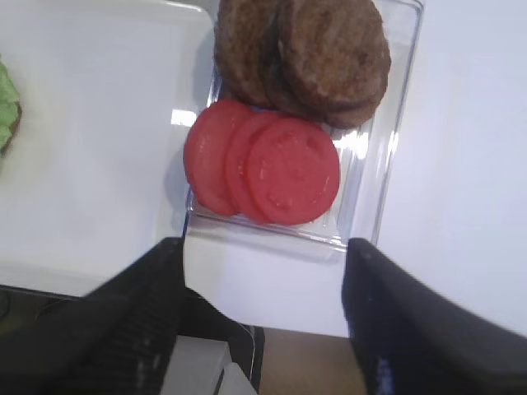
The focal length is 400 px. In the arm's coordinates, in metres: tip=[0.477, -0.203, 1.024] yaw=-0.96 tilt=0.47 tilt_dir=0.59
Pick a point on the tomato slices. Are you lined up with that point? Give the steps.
Tomato slices: at (262, 169)
Spot straight below the gripper: (260, 239)
Error right in the image ≈ 0.001 m
Error up in the image ≈ 0.048 m
Image right, in the arm's axes = (cos(yaw), sin(yaw)) = (cos(-0.96), sin(-0.96)) = (0.574, -0.819)
Image up, in the arm's axes = (-sin(yaw), cos(yaw)) = (0.819, 0.574)
Move = error right * image right + error up * image up = 0.001 * (0.574, -0.819) + 0.048 * (0.819, 0.574) = (0.040, 0.027) m
Target = tip + move = (0.477, -0.203) + (0.040, 0.027) = (0.517, -0.176) m
Distance to move = sqrt(0.040^2 + 0.027^2) = 0.048 m
Lined up (within 0.02 m)? 0.048 >= 0.02, so no
